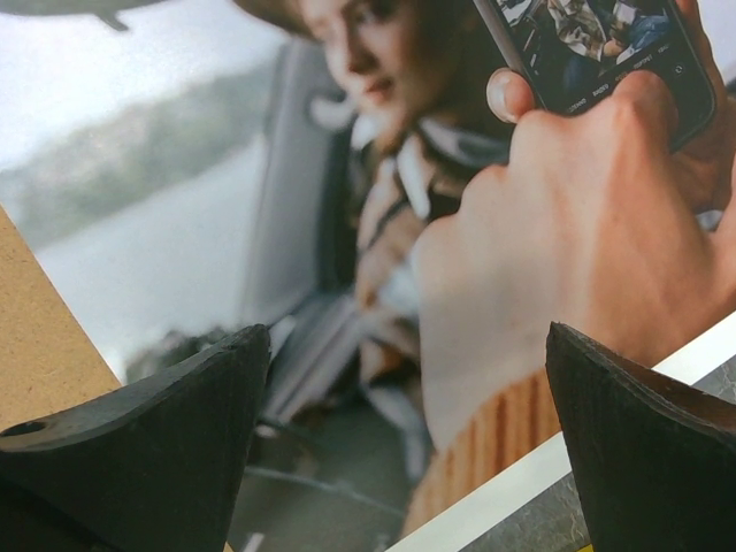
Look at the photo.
Now determine: the surface at (681,307) or the surface at (331,403), which is farther from the camera?
=> the surface at (681,307)
Which has the larger distance to the camera, the surface at (705,399) or the surface at (408,451)?
=> the surface at (408,451)
Distance from the surface at (389,232) to the surface at (681,307)?
=> approximately 12.3 cm
What's the spatial distance between the surface at (331,403) and the surface at (705,399)?
=> approximately 10.8 cm
depth from camera for the surface at (298,79)
=> approximately 15.3 cm
Can you estimate how far the surface at (298,79) is from the surface at (408,451)?
=> approximately 12.6 cm
What's the depth of the surface at (523,75) in this frame?
=> approximately 16.6 cm
